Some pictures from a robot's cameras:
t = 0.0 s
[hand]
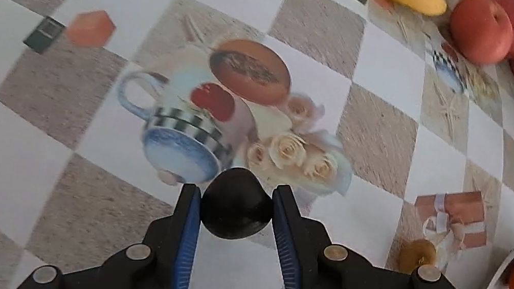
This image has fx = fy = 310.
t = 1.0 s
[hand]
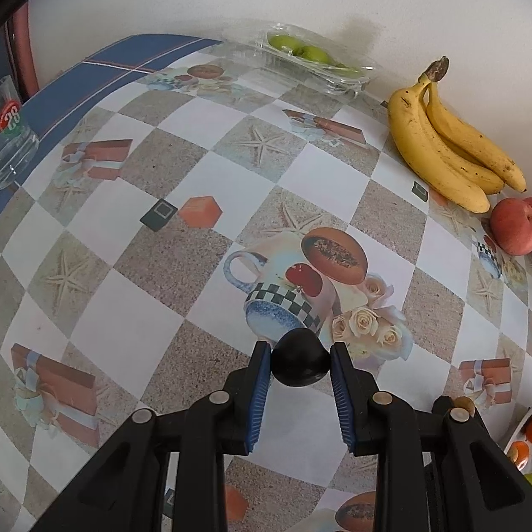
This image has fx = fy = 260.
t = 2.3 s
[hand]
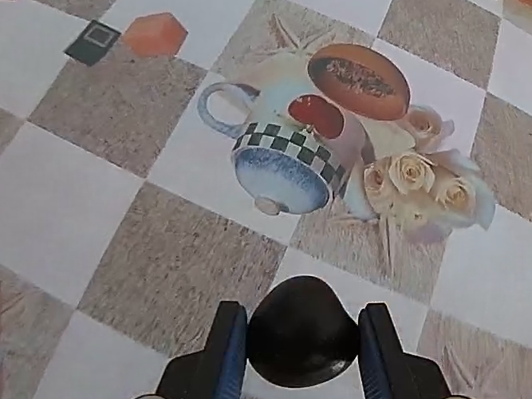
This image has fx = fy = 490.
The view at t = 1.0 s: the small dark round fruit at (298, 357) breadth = 27 millimetres.
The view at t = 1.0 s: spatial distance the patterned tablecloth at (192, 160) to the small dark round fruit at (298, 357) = 174 millimetres.
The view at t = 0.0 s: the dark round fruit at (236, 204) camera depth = 110 millimetres.
